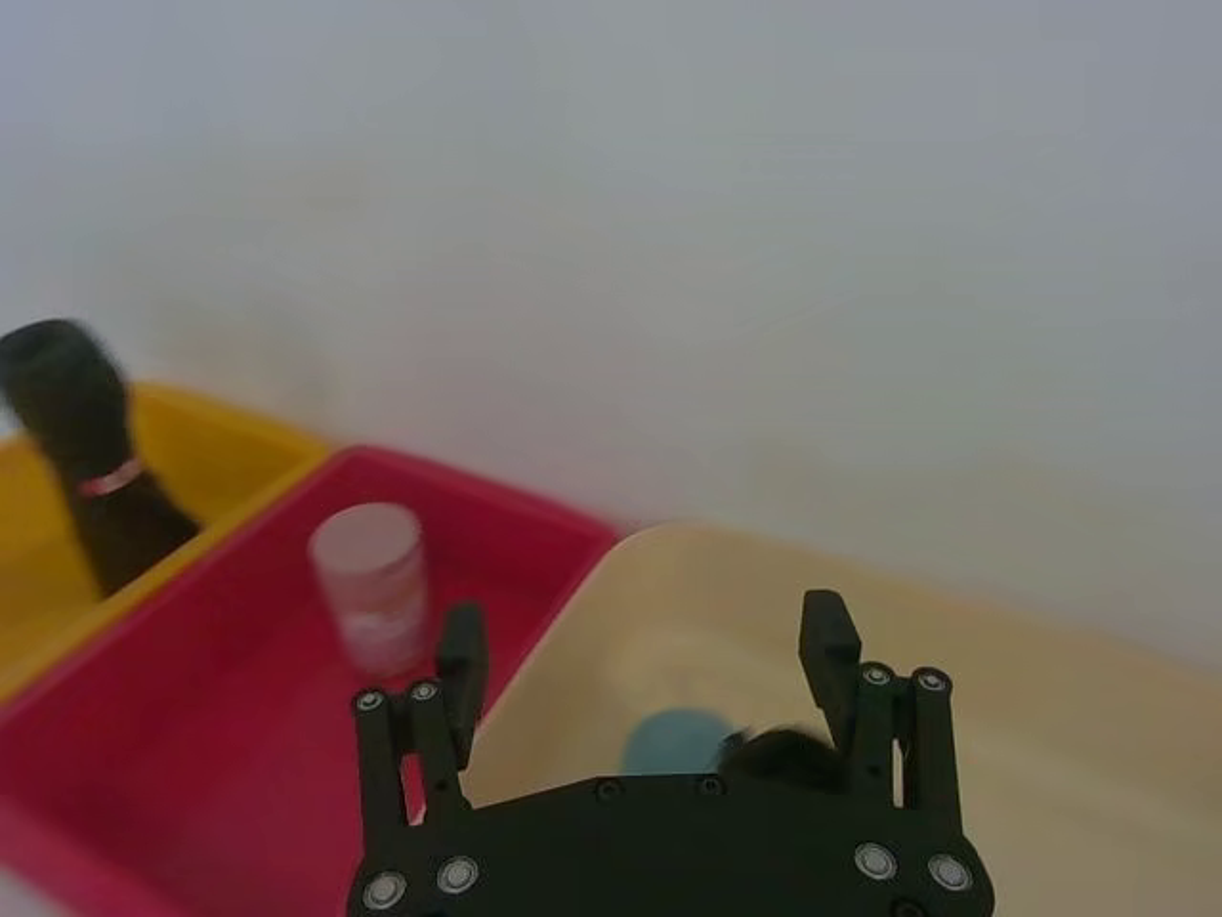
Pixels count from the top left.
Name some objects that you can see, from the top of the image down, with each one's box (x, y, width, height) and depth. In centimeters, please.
- black object: [0, 319, 199, 275], 33.7 cm
- yellow plastic bin: [0, 382, 328, 319], 47.2 cm
- red plastic bin: [0, 447, 617, 470], 35.0 cm
- clear plastic cup: [309, 502, 119, 176], 34.7 cm
- beige plastic bin: [464, 525, 758, 392], 35.1 cm
- black object: [348, 590, 647, 327], 9.1 cm
- light blue round object: [621, 709, 112, 67], 36.8 cm

